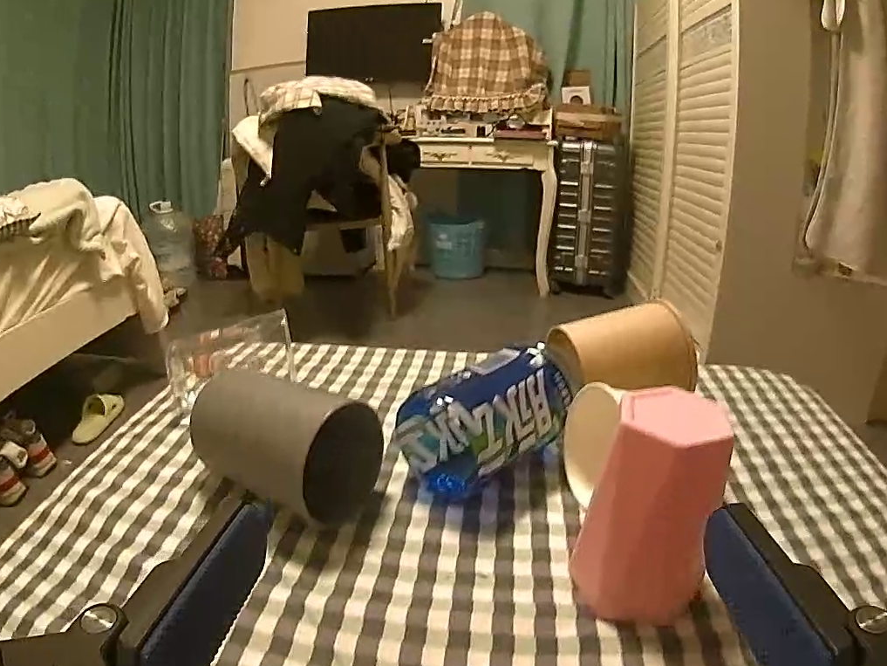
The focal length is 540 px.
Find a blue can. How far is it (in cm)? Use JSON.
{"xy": [461, 427], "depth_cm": 27.0}
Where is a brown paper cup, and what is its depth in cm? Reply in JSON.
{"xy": [631, 348], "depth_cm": 35.6}
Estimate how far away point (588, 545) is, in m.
0.23
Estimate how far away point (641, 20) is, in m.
2.12
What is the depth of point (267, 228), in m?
1.75
